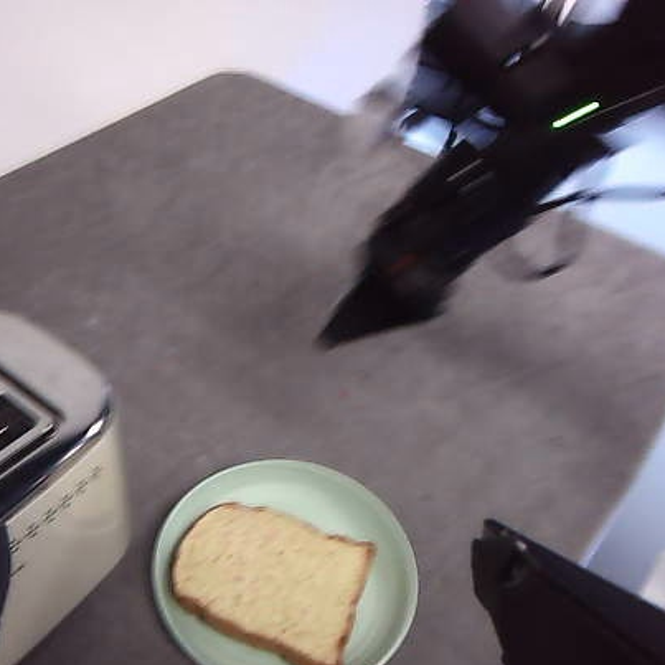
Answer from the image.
**Question:** to get to the bread located at (271, 581), which way does the gripper go and how far on each axis
Answer in inches.
**Answer:** right 0.7 inches / down 9.9 inches / forward 14.5 inches

**Question:** 6 inches forward along the gripper axis — would that still leave it short of the toaster? True or false?
**Answer:** true

**Question:** right shift needed to reach the toaster? True or false?
**Answer:** false

